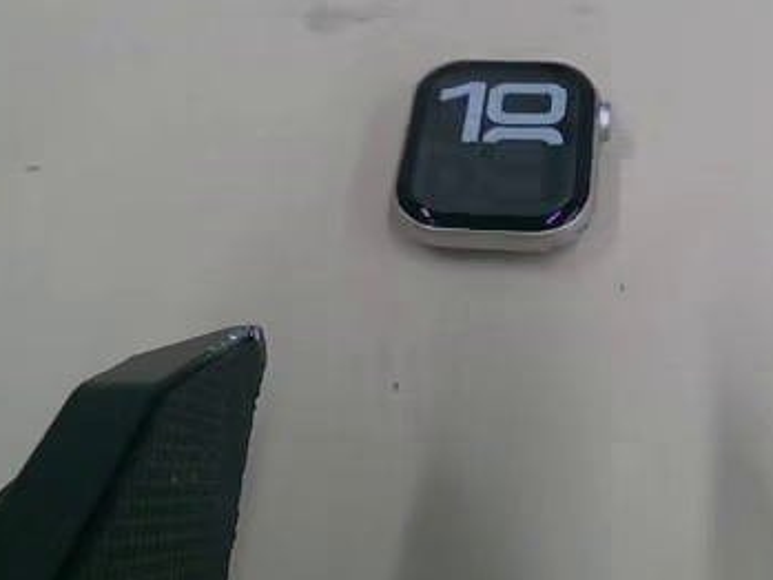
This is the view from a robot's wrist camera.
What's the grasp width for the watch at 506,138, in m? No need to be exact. 0.03 m
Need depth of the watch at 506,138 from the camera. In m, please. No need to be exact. 0.16 m
